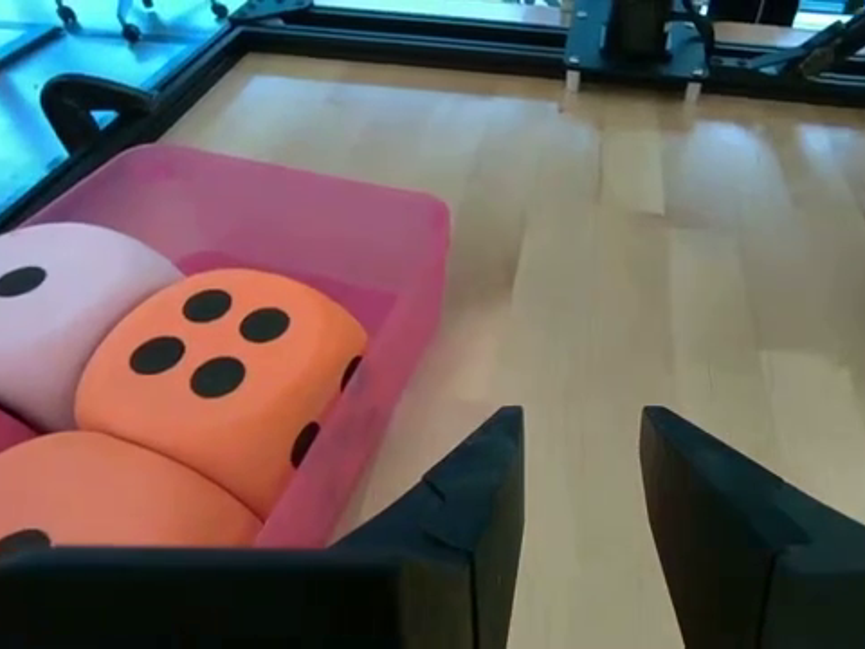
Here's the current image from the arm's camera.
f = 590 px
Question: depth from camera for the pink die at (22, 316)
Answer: Around 21.1 cm.

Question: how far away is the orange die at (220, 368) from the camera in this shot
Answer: Around 20.4 cm.

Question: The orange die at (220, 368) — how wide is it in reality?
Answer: Around 7.9 cm.

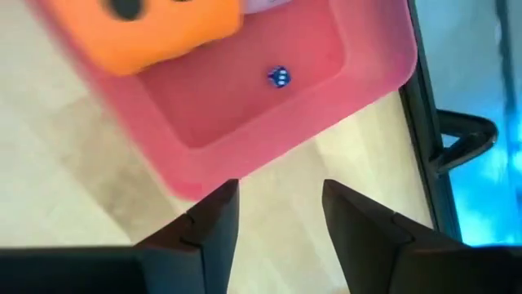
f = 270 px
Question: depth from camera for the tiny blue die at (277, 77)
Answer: Around 22.2 cm.

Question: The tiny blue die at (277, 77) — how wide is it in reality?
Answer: Around 1.8 cm.

